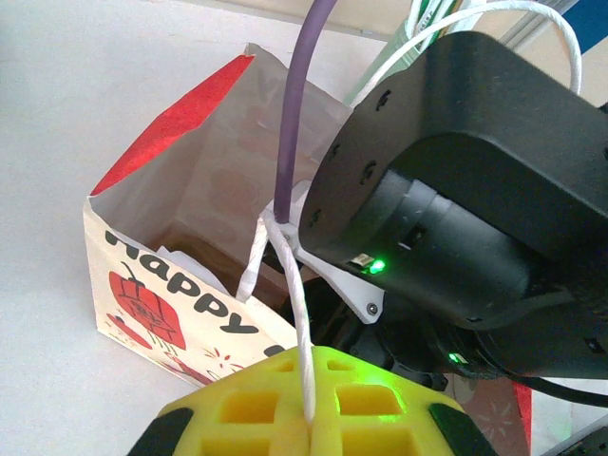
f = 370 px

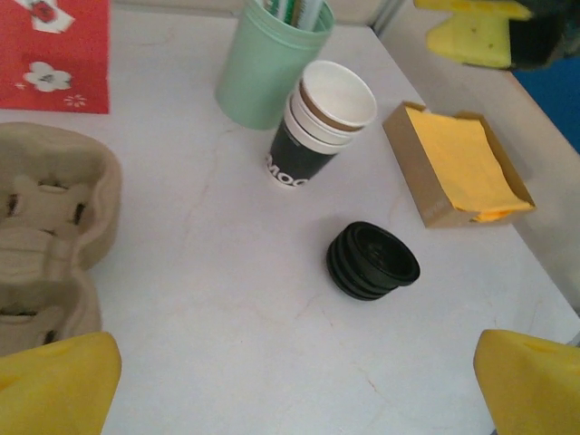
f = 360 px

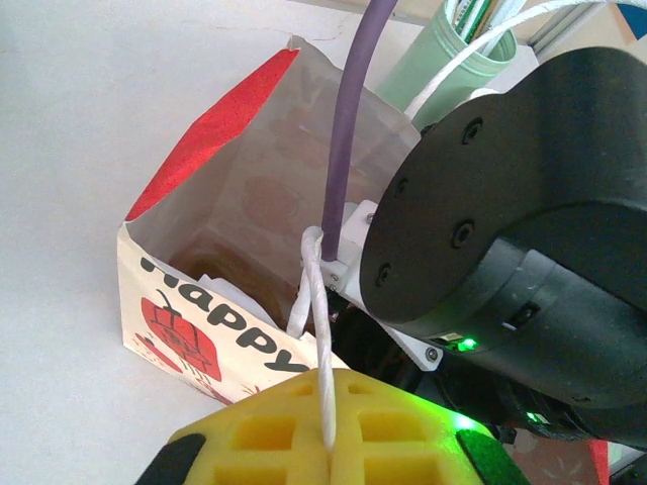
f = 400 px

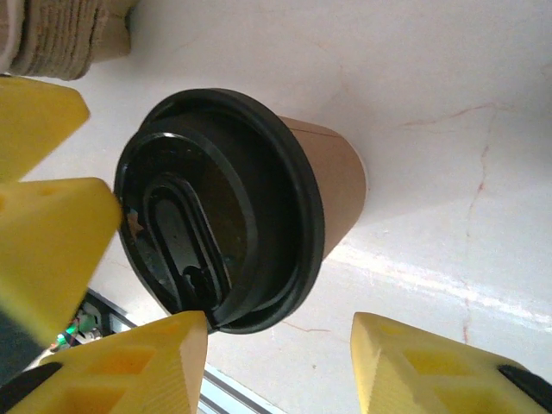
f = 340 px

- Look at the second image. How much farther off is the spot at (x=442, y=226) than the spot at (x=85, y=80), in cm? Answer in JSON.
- {"answer_cm": 18.5}
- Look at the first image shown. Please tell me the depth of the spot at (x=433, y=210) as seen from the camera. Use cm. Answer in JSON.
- {"answer_cm": 8.5}
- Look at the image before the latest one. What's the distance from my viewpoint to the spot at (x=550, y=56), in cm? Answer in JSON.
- {"answer_cm": 82.6}
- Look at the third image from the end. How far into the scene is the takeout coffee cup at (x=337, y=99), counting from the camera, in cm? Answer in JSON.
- {"answer_cm": 37.1}
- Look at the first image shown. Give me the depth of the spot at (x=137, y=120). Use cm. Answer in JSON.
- {"answer_cm": 42.9}
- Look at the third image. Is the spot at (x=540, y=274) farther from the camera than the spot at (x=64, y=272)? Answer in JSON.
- {"answer": false}
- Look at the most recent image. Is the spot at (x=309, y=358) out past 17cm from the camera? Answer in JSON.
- {"answer": true}
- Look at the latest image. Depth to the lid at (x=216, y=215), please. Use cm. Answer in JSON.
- {"answer_cm": 9.7}
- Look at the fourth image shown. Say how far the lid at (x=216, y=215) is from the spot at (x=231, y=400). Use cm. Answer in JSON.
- {"answer_cm": 24.9}
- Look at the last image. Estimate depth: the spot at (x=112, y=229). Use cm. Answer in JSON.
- {"answer_cm": 9.4}
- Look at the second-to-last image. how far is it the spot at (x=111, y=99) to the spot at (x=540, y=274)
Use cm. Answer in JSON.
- {"answer_cm": 44.9}
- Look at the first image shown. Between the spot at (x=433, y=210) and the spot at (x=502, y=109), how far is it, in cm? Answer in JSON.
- {"answer_cm": 2.5}
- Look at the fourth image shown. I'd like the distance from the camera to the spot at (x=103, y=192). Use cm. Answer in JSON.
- {"answer_cm": 9.1}
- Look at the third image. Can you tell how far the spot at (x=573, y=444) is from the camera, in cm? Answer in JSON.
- {"answer_cm": 17.9}
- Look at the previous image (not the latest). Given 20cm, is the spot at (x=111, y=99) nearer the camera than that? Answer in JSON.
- {"answer": false}
